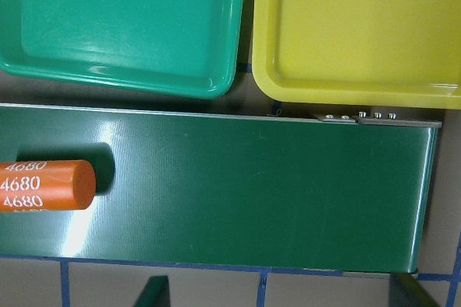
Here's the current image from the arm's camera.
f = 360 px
Operator: To center the gripper's aim on the green tray at column 152, row 27, which vertical direction in the camera picture?
Robot: The gripper should go up.
Operator: Are the gripper fingertips closer than 12 cm to the orange cylinder at column 33, row 186? Yes or no?
Robot: no
Operator: I need to center on the green tray at column 152, row 27. Shift left or right?
Robot: The green tray at column 152, row 27? left.
